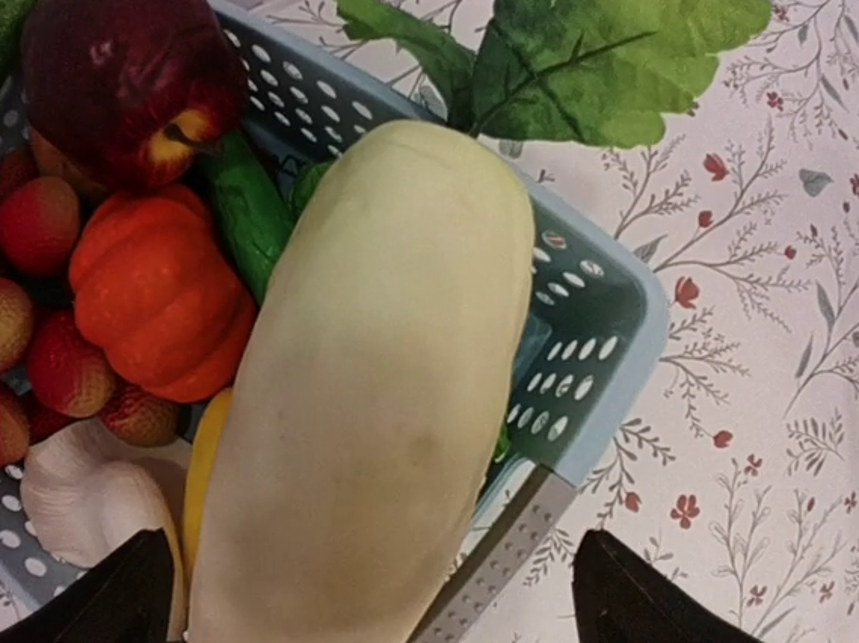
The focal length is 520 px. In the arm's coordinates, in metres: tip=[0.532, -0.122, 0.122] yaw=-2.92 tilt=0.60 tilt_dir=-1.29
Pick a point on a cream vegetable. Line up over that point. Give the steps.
Cream vegetable: pixel (361, 433)
Going straight down, the gripper lands at: (373, 554)
Error right in the picture ≈ -0.002 m
Error up in the picture ≈ 0.026 m
Picture right, in the arm's axes = (cos(yaw), sin(yaw)) = (cos(-2.92), sin(-2.92)) = (-0.976, -0.220)
Picture up, in the arm's axes = (-sin(yaw), cos(yaw)) = (0.220, -0.976)
Move = error right × picture right + error up × picture up = -0.002 × (-0.976, -0.220) + 0.026 × (0.220, -0.976) = (0.008, -0.025) m
New position = tip + move = (0.532, -0.122) + (0.008, -0.025) = (0.540, -0.147) m
Length of the move = √(0.008² + (-0.025)²) = 0.026 m
Already lined up (within 0.02 m)? 0.026 ≥ 0.02, so no
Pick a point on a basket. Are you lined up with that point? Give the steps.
Basket: pixel (592, 343)
Going straight down, the gripper lands at: (373, 554)
Error right in the picture ≈ 0.070 m
Error up in the picture ≈ 0.049 m
Picture right, in the arm's axes = (cos(yaw), sin(yaw)) = (cos(-2.92), sin(-2.92)) = (-0.976, -0.220)
Picture up, in the arm's axes = (-sin(yaw), cos(yaw)) = (0.220, -0.976)
Move = error right × picture right + error up × picture up = 0.070 × (-0.976, -0.220) + 0.049 × (0.220, -0.976) = (-0.058, -0.063) m
New position = tip + move = (0.532, -0.122) + (-0.058, -0.063) = (0.474, -0.185) m
Length of the move = √((-0.058)² + (-0.063)²) = 0.086 m
Lined up (within 0.02 m)? 0.086 ≥ 0.02, so no
